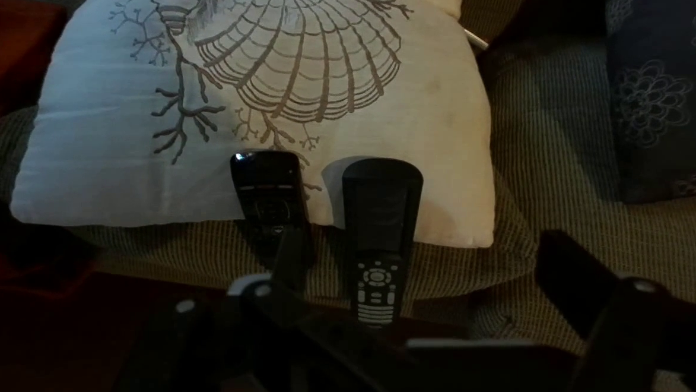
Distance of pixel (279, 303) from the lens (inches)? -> Close to 4.3 inches.
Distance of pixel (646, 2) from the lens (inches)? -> Close to 19.8 inches.
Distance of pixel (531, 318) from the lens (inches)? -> Close to 17.4 inches.
